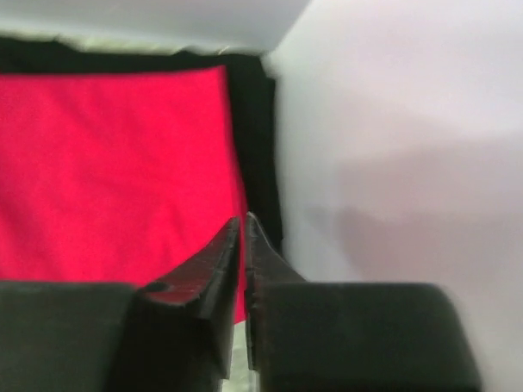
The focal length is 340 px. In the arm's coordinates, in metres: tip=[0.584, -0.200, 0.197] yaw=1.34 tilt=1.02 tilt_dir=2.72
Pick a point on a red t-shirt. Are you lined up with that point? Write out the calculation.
Red t-shirt: pixel (102, 169)
Going straight down, the gripper lands at: (197, 224)
Error right in the picture ≈ -0.078 m
Error up in the picture ≈ 0.043 m
Picture right, in the arm's axes = (cos(yaw), sin(yaw)) = (cos(1.34), sin(1.34)) = (0.229, 0.973)
Picture up, in the arm's axes = (-sin(yaw), cos(yaw)) = (-0.973, 0.229)
Move = error right × picture right + error up × picture up = -0.078 × (0.229, 0.973) + 0.043 × (-0.973, 0.229) = (-0.060, -0.066) m
Target = tip + move = (0.584, -0.200) + (-0.060, -0.066) = (0.524, -0.266) m
Length of the move = √((-0.060)² + (-0.066)²) = 0.089 m
Lined up (within 0.02 m)? 0.089 ≥ 0.02, so no
